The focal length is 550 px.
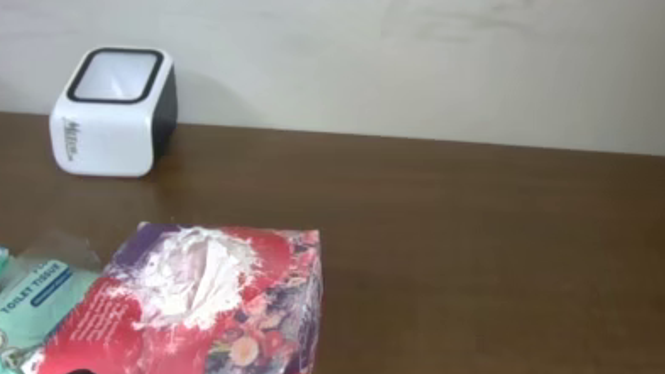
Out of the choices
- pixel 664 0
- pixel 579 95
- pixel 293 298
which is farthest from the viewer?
pixel 579 95

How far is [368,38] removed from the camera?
1.906ft

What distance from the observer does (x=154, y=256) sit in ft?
1.031

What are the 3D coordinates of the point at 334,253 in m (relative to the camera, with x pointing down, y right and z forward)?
(0.051, 0.003, 0.427)

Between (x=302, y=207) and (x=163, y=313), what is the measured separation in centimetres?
22.5

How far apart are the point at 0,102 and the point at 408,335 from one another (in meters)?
0.564

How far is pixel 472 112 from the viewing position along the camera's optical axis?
1.990 feet

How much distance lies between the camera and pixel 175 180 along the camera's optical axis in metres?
0.527

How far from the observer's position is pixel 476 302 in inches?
14.87

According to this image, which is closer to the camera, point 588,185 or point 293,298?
point 293,298

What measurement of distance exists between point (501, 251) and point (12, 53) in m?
0.560

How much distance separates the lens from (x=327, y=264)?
0.414m

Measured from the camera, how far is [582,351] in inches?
13.25

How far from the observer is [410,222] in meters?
0.471

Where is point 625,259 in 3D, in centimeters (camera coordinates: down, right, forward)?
(5.9, 23.8, 42.6)

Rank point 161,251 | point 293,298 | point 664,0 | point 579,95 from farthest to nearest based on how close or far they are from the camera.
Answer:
1. point 579,95
2. point 664,0
3. point 161,251
4. point 293,298

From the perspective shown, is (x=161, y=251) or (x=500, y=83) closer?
(x=161, y=251)

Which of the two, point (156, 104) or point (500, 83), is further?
point (500, 83)

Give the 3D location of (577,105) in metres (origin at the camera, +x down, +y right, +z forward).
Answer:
(-0.090, 0.272, 0.588)

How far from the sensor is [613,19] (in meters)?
0.538

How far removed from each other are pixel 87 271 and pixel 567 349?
30.0cm

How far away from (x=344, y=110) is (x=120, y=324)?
0.400m

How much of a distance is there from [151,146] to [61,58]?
0.198 metres
